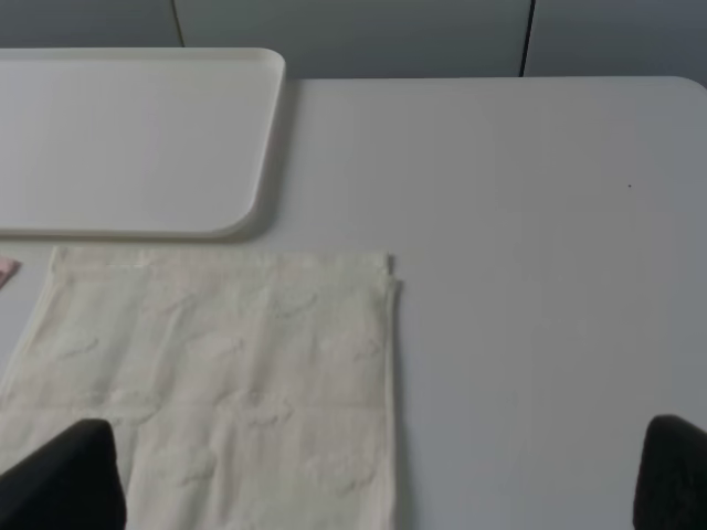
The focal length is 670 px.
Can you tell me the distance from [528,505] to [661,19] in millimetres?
503

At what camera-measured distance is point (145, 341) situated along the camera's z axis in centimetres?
45.0

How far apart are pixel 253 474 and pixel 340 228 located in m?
0.208

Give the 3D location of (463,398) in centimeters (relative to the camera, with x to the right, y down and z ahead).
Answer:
(6.6, 8.2, 42.0)

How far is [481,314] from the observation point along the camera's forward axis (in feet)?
1.522

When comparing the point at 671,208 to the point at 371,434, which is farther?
the point at 671,208

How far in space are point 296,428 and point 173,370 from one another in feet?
0.303

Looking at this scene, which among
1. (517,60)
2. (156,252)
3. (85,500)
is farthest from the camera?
(517,60)

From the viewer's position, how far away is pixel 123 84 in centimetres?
65.0

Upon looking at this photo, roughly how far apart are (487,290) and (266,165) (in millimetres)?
219

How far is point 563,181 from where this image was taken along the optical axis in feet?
1.810

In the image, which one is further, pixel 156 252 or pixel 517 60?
pixel 517 60

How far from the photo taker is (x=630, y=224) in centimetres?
51.8

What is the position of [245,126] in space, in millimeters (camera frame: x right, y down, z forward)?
(-100, -127, 606)

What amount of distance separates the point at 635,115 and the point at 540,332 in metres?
0.269

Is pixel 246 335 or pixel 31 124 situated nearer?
pixel 246 335

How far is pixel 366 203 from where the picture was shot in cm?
53.9

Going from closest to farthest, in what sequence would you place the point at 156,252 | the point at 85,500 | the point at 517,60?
1. the point at 85,500
2. the point at 156,252
3. the point at 517,60

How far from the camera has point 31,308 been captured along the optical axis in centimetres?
47.5

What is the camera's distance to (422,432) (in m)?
0.405

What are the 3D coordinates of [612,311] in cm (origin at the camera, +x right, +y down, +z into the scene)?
(17.5, 3.1, 46.3)

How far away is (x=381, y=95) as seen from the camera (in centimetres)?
63.6

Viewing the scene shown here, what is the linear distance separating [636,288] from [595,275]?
0.093 feet
